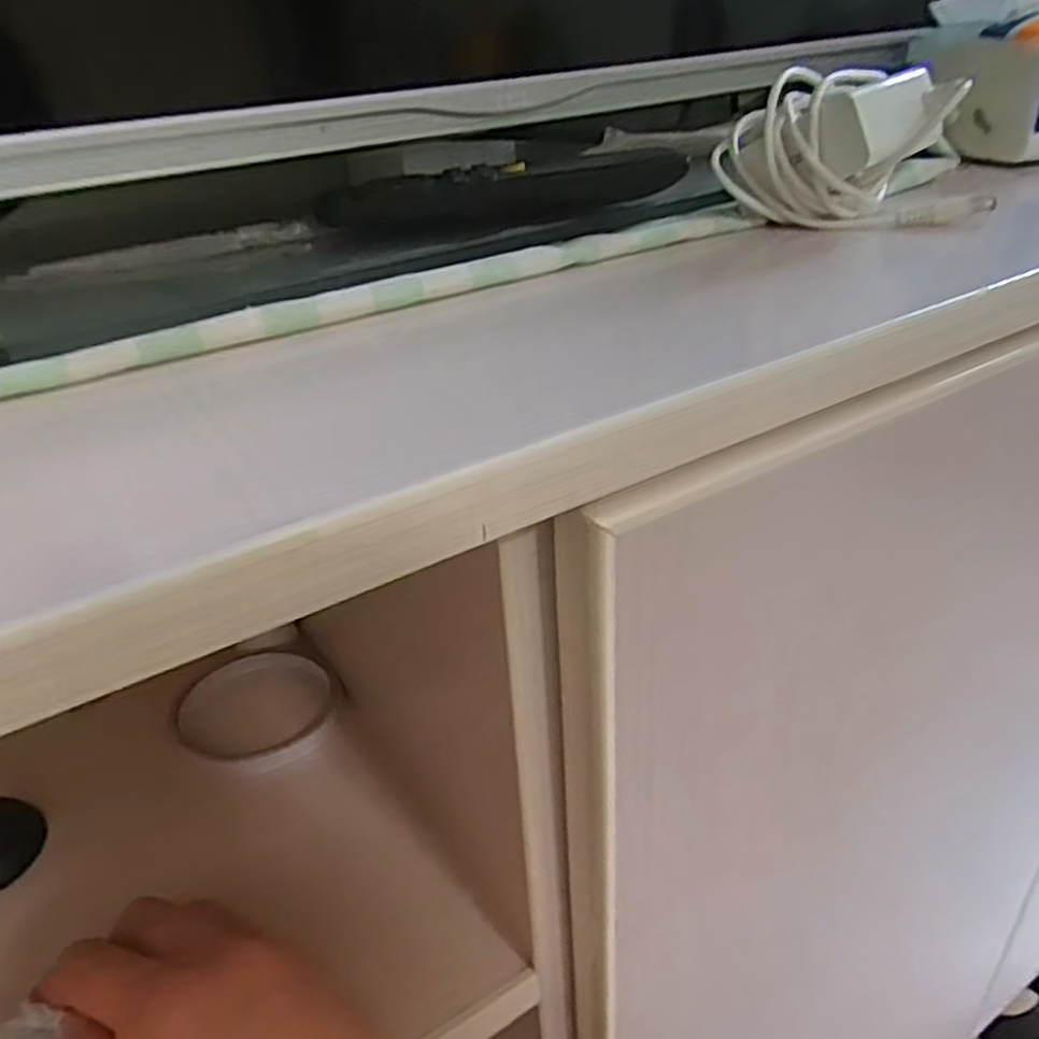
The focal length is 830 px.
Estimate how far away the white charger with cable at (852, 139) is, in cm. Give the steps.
Endpoints: (710, 160), (960, 160)
True size ≈ 9.7 cm
Apparent size = 960 - 710 = 250 px
Distance from the camera = focal length · true size / apparent size = 830 · 9.7 / 250 = 32.2 cm
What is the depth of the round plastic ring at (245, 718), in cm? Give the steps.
Endpoints: (175, 712), (334, 712)
True size ≈ 8.2 cm
Apparent size = 334 - 175 = 159 px
Distance from the camera = focal length · true size / apparent size = 830 · 8.2 / 159 = 42.8 cm
